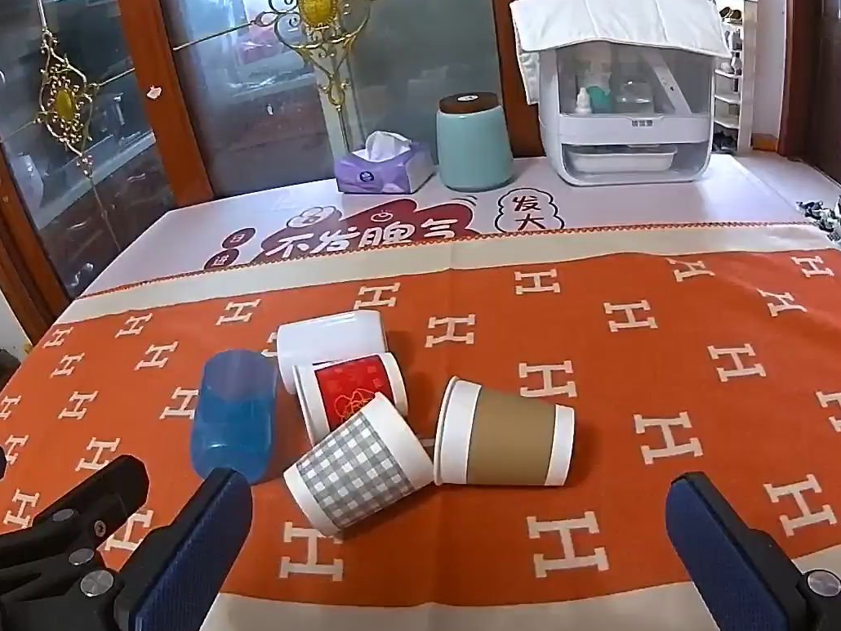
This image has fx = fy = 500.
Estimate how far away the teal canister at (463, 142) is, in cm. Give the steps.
Actual size ≈ 10.8 cm
Endpoints: (437, 144), (508, 139)
Size in pixels = √((508 - 437)² + (144 - 139)²) = 71 px
Distance = focal length × actual size / size in pixels = 500 × 10.8 / 71 = 76.1 cm
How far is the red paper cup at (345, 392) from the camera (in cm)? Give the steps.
Actual size ≈ 8.0 cm
Endpoints: (300, 406), (402, 376)
Size in pixels = √((402 - 300)² + (406 - 376)²) = 106 px
Distance = focal length × actual size / size in pixels = 500 × 8.0 / 106 = 37.7 cm
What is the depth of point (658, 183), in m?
0.714
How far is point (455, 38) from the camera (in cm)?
76.8
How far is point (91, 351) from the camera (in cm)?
55.5
